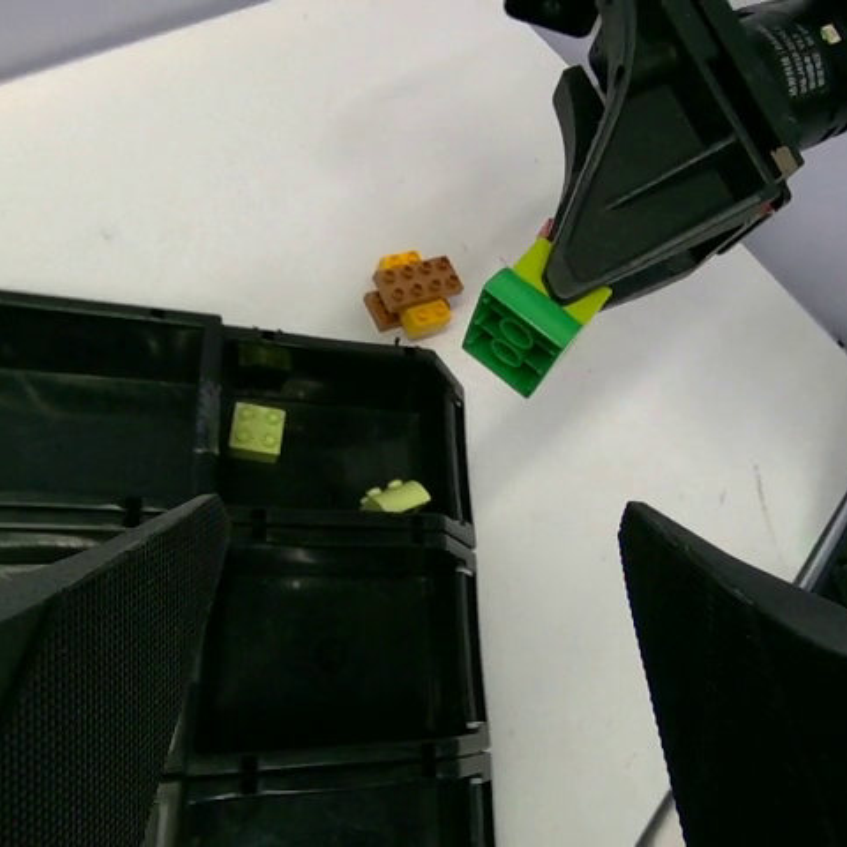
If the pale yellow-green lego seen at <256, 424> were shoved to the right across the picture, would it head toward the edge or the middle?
the middle

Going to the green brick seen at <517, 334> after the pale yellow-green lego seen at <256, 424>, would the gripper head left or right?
right

